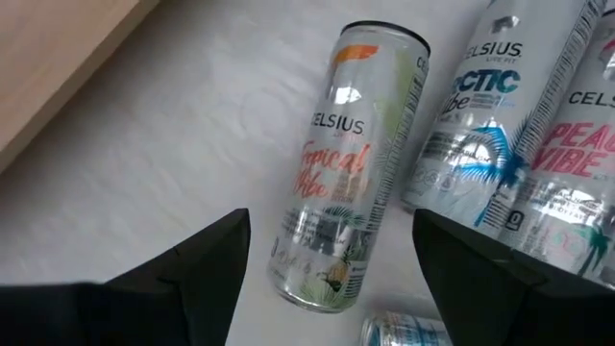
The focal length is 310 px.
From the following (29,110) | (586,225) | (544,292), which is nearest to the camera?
(544,292)

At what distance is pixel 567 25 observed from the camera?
16.5cm

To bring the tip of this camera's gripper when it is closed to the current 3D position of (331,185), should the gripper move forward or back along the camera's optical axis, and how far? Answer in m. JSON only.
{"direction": "forward", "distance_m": 0.067}

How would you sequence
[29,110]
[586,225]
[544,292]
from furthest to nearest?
1. [29,110]
2. [586,225]
3. [544,292]

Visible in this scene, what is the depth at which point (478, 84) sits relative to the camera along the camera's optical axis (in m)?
0.176

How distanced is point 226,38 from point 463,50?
17.3 centimetres

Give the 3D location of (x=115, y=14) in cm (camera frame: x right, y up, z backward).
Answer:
(-11.6, 9.6, -18.6)

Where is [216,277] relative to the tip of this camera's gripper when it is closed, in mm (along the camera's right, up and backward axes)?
(-32, -7, 35)

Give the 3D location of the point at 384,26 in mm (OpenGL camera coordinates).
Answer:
(44, 82, -173)

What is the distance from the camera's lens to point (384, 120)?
0.170 metres

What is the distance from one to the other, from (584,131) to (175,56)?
0.266 m

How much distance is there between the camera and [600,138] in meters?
0.166

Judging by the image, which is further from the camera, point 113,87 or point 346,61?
point 113,87

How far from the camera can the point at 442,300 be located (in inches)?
3.71

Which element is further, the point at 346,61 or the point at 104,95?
the point at 104,95

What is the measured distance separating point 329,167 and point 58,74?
0.176 metres

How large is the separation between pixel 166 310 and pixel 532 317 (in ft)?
0.228

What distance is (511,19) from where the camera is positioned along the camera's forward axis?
0.174 meters

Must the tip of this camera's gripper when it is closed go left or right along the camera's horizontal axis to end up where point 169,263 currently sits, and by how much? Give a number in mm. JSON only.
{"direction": "left", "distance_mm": 40}

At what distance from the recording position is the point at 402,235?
22.7 cm

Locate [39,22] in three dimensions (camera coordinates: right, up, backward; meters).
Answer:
(-0.163, 0.092, -0.187)

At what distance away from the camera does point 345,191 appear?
173 mm

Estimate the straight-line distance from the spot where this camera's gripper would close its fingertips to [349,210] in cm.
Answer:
6.4

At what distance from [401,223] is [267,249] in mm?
101

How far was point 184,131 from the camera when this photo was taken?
23.2 cm

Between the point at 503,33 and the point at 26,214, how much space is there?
0.356 m

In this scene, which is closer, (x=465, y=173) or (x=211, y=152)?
(x=465, y=173)
